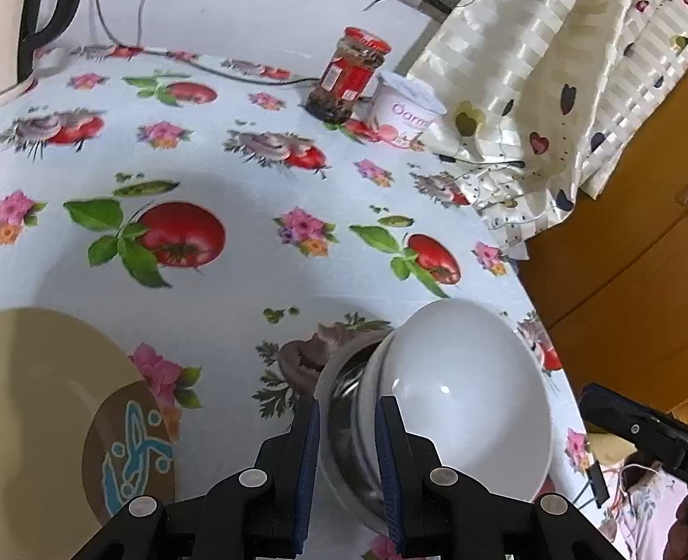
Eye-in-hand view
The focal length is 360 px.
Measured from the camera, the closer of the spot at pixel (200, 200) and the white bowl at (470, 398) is the white bowl at (470, 398).
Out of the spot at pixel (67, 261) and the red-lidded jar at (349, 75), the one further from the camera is the red-lidded jar at (349, 75).
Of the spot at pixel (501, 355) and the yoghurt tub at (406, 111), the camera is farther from the yoghurt tub at (406, 111).
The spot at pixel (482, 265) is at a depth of 16in.
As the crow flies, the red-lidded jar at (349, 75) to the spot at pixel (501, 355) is 15in.
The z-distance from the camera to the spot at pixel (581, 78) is 19in.
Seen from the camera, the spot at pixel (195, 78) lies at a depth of 16in.
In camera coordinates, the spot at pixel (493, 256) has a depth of 17in.
